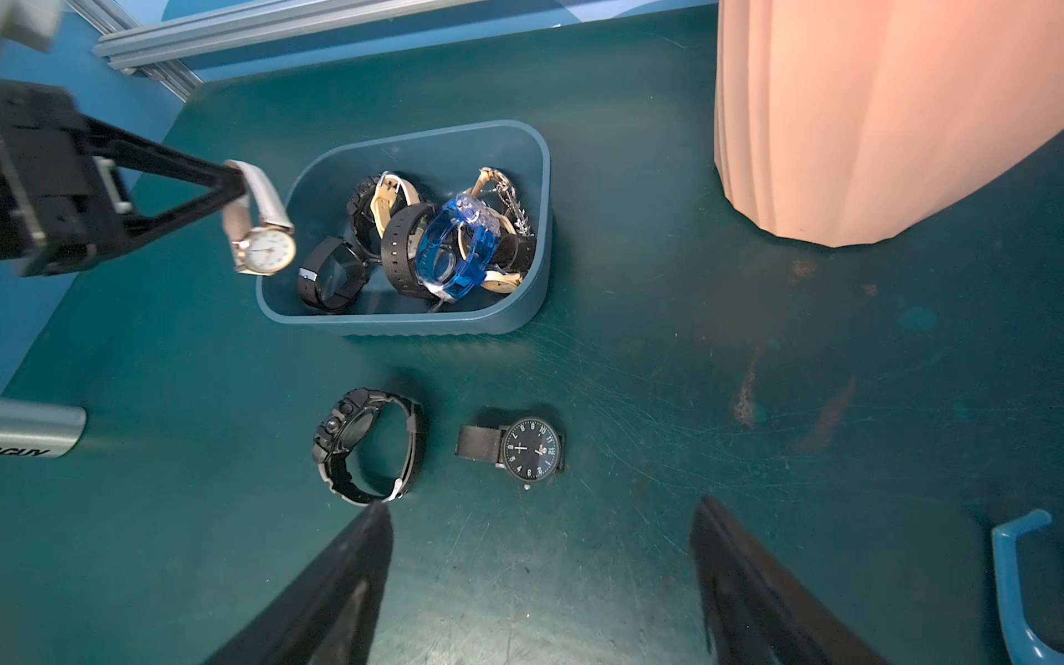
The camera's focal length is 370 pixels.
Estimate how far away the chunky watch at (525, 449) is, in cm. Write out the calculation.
Real size ≈ 6.5 cm
Edge pixels: (478, 426), (563, 468)
Apparent size = sqrt((563 - 478)^2 + (468 - 426)^2) = 95 px
Depth = focal length * real size / apparent size = 370 * 6.5 / 95 = 25.3 cm
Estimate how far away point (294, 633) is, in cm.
6.5
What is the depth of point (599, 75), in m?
0.396
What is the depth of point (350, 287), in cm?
34.5
